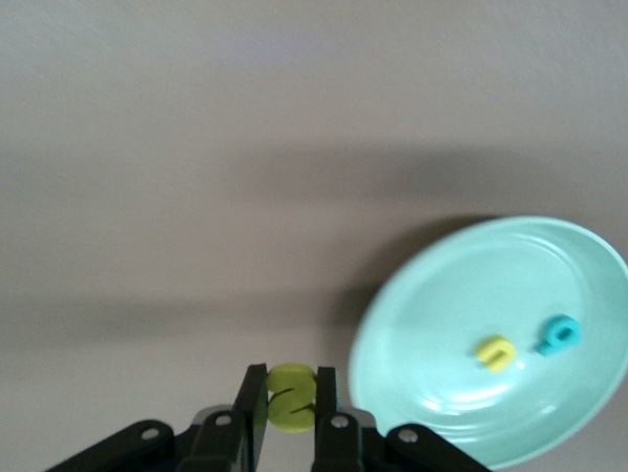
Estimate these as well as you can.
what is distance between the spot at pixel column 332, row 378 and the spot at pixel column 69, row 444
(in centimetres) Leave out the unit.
24.3
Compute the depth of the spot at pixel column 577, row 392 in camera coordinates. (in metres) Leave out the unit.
0.297
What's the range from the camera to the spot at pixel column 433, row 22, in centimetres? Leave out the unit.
22.0
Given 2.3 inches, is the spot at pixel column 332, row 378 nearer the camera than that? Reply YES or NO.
NO.
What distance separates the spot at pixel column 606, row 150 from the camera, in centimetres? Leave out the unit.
25.5
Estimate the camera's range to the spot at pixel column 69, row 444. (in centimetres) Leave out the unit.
28.1
